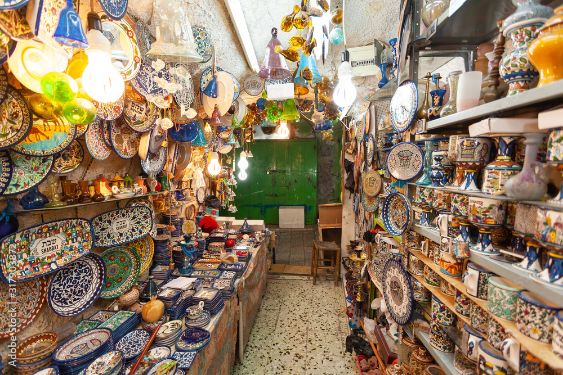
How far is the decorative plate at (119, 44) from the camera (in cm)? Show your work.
Edges: (106, 15), (125, 80)
Actual size ≈ 38.1 cm
Size in the image = sqrt((125 - 106)^2 + (80 - 15)^2) = 68 px
Focal length ≈ 250 px
Depth = focal length * actual size / size in the image = 250 * 38.1 / 68 = 140.1 cm
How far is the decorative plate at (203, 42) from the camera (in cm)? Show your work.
Edges: (197, 26), (206, 62)
Actual size ≈ 29.6 cm
Size in the image = sqrt((206 - 197)^2 + (62 - 26)^2) = 37 px
Depth = focal length * actual size / size in the image = 250 * 29.6 / 37 = 200.0 cm
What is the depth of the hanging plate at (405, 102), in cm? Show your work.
Edges: (404, 81), (403, 131)
Actual size ≈ 30.8 cm
Size in the image = sqrt((404 - 403)^2 + (131 - 81)^2) = 50 px
Depth = focal length * actual size / size in the image = 250 * 30.8 / 50 = 154.0 cm
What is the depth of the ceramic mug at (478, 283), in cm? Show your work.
Edges: (481, 266), (472, 295)
Actual size ≈ 11.0 cm
Size in the image = sqrt((481 - 472)^2 + (295 - 266)^2) = 30 px
Depth = focal length * actual size / size in the image = 250 * 11.0 / 30 = 91.7 cm
